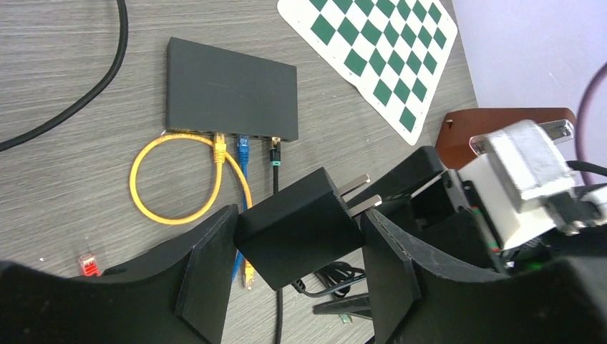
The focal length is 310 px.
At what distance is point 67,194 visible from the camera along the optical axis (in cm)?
29.0

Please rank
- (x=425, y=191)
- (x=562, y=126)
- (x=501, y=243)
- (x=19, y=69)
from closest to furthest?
(x=501, y=243) → (x=425, y=191) → (x=19, y=69) → (x=562, y=126)

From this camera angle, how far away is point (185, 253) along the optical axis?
85 mm

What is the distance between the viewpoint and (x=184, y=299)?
0.076 meters

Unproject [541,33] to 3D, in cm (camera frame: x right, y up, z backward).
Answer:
(47.4, 27.7, -60.9)

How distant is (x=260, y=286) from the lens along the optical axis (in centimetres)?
38.7

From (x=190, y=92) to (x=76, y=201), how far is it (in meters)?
0.154

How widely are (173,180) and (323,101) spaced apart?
0.797 feet

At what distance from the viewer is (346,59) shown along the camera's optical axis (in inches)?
19.55

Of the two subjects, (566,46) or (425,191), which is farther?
(566,46)

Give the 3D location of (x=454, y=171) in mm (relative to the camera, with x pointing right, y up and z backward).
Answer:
(108, 1, -220)

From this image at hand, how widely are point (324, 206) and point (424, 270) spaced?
0.060 metres

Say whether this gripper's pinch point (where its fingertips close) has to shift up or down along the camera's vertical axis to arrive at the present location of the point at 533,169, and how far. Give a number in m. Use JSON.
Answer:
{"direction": "up", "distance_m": 0.020}

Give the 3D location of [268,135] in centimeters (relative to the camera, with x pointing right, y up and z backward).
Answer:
(-4.3, 4.6, -38.3)

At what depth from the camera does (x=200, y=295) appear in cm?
8.7

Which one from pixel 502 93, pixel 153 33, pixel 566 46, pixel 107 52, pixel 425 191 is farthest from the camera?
pixel 502 93

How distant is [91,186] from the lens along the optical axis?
0.300 meters

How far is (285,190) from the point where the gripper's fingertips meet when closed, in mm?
15

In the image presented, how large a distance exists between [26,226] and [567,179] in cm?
39.8

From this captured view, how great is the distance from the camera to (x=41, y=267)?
0.901 ft

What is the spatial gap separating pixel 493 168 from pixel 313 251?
13.3 cm

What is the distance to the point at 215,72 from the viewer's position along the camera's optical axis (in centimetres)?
35.2

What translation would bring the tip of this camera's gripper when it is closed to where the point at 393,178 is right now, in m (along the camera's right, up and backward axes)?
(0.071, 0.014, -0.083)

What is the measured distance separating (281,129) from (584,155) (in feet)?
2.096

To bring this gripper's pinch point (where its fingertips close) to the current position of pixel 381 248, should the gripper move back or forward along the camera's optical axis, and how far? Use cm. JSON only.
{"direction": "back", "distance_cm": 5.0}

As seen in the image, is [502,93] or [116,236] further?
[502,93]

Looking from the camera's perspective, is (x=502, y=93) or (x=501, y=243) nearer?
(x=501, y=243)
